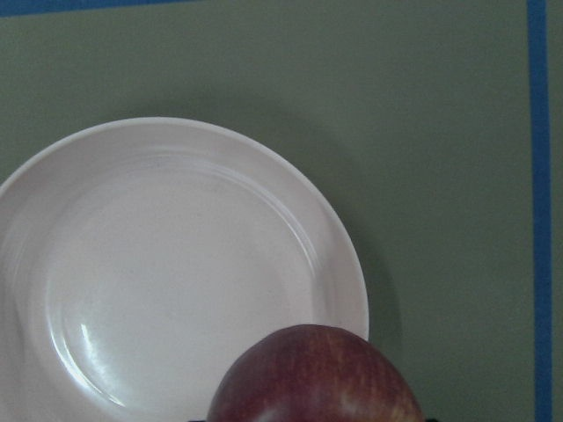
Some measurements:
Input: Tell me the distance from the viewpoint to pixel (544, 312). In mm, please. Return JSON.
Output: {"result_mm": 226}
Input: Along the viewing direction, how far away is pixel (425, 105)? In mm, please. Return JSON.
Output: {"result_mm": 216}
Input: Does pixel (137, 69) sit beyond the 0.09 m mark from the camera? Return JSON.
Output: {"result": true}
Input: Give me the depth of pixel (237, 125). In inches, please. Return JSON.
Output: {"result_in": 9}
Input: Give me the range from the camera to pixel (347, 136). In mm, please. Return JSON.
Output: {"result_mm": 218}
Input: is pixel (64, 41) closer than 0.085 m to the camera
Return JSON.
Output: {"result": false}
